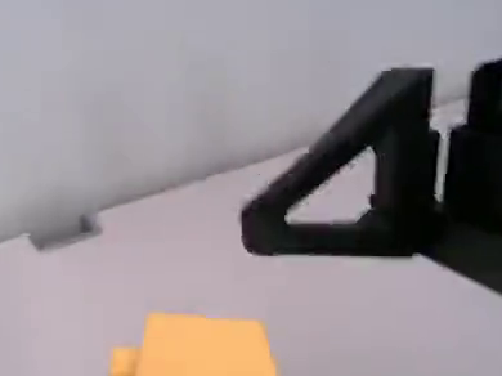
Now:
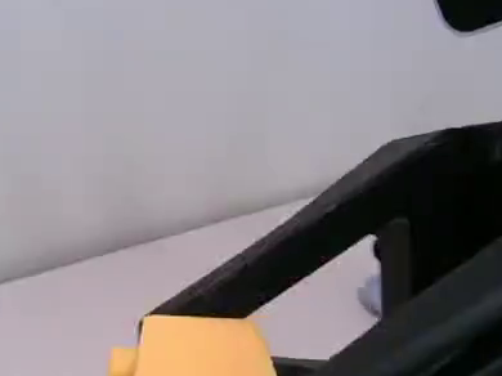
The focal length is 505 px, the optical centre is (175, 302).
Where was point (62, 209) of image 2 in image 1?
[159, 138]
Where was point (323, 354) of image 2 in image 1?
[404, 272]
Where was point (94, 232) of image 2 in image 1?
[187, 159]
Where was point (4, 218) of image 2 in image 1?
[110, 147]
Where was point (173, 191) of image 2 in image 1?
[260, 118]
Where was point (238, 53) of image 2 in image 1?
out of view
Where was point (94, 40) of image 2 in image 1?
out of view
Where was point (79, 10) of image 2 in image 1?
out of view
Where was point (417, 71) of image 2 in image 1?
out of view
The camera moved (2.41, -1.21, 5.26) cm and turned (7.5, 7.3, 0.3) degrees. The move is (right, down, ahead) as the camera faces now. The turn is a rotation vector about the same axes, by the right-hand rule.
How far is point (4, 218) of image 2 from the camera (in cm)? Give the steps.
Same point in image 1: (110, 147)
Lens distortion: small
Without the rotation = (110, 147) rotated by (-7.5, -7.3, -0.3) degrees = (46, 215)
Parallax in x = 46 - 4 = 42 px
Pixels from centre = 46 - 175 = -129 px
Depth = (focal length * move right - pixels from centre * move ahead) / parallax = (505 * 2.41 - (-129) * 5.26) / 42 = (1217.05 - (-678.54)) / 42 = 1895.59 / 42 = 45.1 cm
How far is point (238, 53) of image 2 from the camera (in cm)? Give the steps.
Same point in image 1: out of view, so can't triangulate
Estimated depth ≈ 50.8 cm
